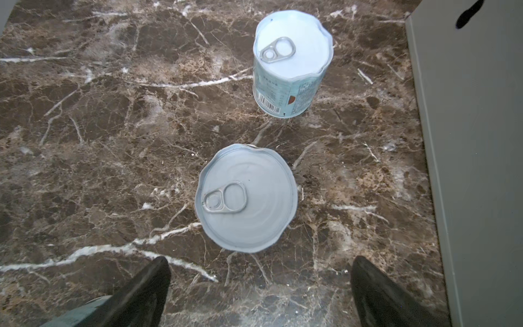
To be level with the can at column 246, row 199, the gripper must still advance 47 mm.
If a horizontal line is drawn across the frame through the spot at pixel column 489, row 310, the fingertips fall above it.
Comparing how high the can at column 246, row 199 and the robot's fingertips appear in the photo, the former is higher.
